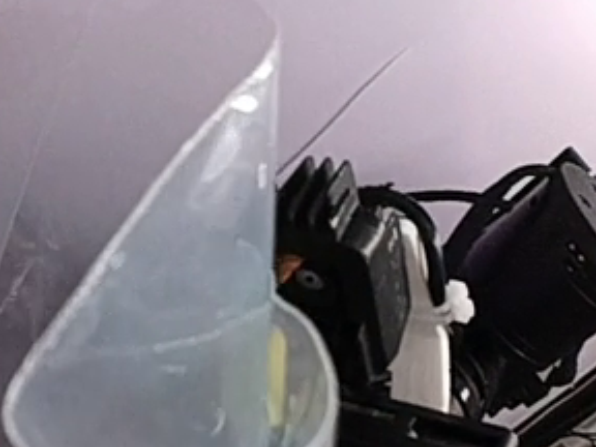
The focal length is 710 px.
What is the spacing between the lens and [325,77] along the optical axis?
2.361 feet

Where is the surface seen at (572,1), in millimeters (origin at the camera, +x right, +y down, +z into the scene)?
(278, -231, 668)

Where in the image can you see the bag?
(123,439)

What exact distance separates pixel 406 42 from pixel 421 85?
0.046 m

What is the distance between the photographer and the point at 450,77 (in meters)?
0.703

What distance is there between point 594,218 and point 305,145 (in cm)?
52.0

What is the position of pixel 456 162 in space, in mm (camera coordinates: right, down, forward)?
(163, -65, 723)

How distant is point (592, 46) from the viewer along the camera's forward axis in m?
0.675

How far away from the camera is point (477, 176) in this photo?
72.4 cm

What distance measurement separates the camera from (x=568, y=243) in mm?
230

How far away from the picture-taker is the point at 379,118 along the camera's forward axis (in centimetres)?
72.3

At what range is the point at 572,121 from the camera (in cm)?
69.6

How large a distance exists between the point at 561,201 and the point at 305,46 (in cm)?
51.8

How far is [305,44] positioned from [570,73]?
0.272 m

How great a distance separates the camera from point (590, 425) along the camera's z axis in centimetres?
74.7
